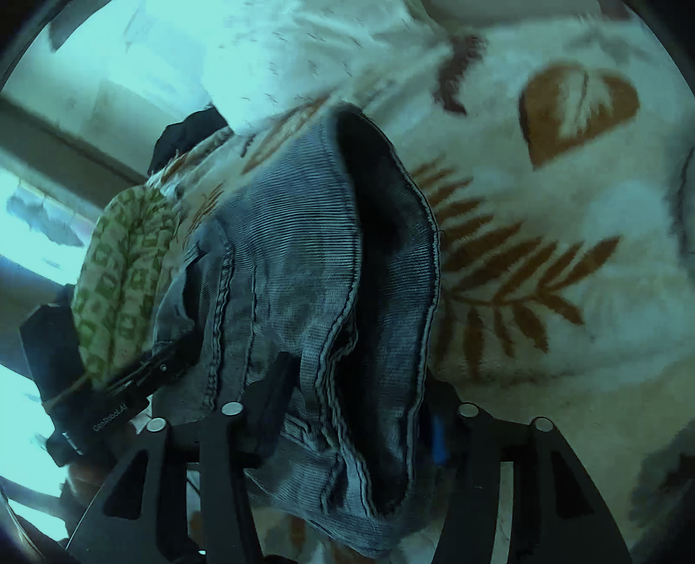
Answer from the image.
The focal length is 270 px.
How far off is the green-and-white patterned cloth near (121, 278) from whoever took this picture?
About 13.9 inches.
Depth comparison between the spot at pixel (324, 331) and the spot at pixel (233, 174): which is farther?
The spot at pixel (233, 174).
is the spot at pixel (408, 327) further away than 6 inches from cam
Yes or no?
No.
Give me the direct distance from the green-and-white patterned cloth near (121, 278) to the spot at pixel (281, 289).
About 17.2 inches.
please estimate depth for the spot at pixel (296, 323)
About 4.4 inches.
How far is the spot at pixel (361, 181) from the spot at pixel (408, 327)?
About 2.4 inches.
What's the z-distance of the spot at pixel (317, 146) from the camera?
About 3.8 inches.
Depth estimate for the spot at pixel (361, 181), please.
About 4.0 inches.
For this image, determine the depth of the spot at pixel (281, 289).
About 4.7 inches.
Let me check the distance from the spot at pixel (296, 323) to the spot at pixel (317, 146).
About 2.9 inches.
